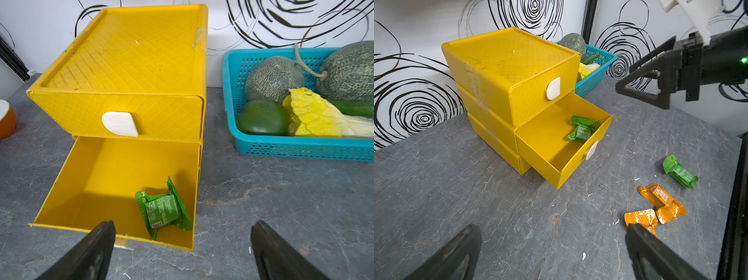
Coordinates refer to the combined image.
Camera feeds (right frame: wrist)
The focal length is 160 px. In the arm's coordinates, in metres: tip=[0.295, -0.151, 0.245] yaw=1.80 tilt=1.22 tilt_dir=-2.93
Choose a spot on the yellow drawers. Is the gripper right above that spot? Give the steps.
Yellow drawers: at (514, 79)
Going straight down, the gripper lands at: (543, 274)
Offset right in the picture ~ -0.058 m
Offset up in the picture ~ 0.199 m
Picture right, in the arm's axes = (cos(yaw), sin(yaw)) = (cos(1.80), sin(1.80)) = (-0.227, 0.974)
Picture up, in the arm's axes = (-sin(yaw), cos(yaw)) = (-0.974, -0.227)
Move = offset right * picture right + offset up * picture up = -0.058 * (-0.227, 0.974) + 0.199 * (-0.974, -0.227) = (-0.181, -0.102) m
New position = tip + move = (0.295, -0.151) + (-0.181, -0.102) = (0.114, -0.253) m
Length of the move = sqrt((-0.181)**2 + (-0.102)**2) = 0.208 m
Lined up (within 0.02 m)? 0.208 >= 0.02, so no
